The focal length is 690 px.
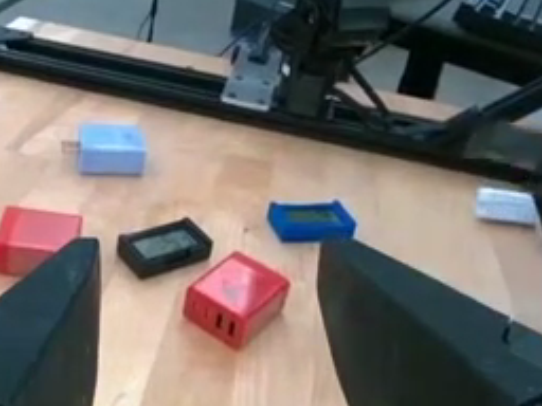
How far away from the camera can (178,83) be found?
73.9cm

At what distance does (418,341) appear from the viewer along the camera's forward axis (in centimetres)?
8.1

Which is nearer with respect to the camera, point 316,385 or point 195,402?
point 195,402

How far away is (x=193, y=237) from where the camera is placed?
509 millimetres

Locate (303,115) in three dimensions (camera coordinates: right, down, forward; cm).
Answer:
(3.1, -9.2, 72.8)

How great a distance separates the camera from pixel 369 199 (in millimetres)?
638

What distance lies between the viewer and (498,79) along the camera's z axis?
92.6 centimetres

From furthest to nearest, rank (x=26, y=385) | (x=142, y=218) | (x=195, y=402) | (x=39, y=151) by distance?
(x=39, y=151), (x=142, y=218), (x=195, y=402), (x=26, y=385)

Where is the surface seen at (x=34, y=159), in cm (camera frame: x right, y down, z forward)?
(-20.7, -3.7, 57.8)

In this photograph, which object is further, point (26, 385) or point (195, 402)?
point (195, 402)

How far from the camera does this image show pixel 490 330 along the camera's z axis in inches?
3.13

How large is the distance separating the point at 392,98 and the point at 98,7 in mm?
2955

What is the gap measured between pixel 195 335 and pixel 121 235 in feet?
0.312

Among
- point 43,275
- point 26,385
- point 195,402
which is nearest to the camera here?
point 26,385

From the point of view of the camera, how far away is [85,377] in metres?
0.090

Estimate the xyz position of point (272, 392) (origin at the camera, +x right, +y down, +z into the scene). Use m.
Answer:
(-0.002, 0.110, 0.421)

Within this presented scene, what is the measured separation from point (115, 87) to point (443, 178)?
1.124 feet

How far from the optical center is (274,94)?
74.0 cm

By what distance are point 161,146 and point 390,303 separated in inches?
22.62

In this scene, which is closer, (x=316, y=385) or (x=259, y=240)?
(x=316, y=385)

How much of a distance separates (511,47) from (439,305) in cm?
87.7

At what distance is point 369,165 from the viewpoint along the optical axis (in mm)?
696

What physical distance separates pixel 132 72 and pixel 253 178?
0.712 ft
